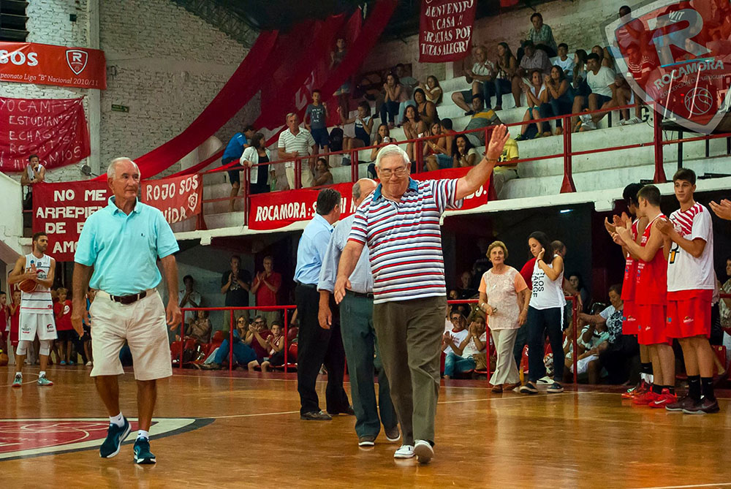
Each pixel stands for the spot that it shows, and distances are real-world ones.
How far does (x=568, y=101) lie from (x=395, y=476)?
38.7ft

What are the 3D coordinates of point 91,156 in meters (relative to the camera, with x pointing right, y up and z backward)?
(-6.18, 1.98, -22.58)

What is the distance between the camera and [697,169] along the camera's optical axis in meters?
12.9

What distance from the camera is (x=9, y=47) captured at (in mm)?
21531

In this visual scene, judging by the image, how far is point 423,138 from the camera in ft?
48.8

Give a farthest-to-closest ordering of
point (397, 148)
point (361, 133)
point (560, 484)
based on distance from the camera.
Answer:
point (361, 133), point (397, 148), point (560, 484)

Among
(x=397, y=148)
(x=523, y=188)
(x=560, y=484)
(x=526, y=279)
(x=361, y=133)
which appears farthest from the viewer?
(x=361, y=133)

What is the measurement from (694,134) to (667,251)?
5758mm

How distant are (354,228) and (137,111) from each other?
60.4ft

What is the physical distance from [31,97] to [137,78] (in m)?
2.46

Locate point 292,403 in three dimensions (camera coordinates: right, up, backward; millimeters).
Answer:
(-709, -1554, -9773)

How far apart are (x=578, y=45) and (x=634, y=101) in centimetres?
546

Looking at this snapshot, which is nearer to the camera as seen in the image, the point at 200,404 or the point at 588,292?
the point at 200,404

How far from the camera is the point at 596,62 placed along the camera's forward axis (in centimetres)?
1636

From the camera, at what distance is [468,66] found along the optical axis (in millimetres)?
19953

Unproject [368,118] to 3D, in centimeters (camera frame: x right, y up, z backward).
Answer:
(5, 244, -1942)

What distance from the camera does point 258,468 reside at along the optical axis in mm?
5461

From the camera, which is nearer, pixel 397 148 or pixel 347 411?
pixel 397 148

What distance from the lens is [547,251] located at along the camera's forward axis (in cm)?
1095

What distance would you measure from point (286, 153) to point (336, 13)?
3985 millimetres

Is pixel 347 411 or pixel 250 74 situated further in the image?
pixel 250 74

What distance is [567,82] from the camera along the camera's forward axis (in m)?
16.1

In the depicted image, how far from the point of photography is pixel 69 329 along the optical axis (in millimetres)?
19297
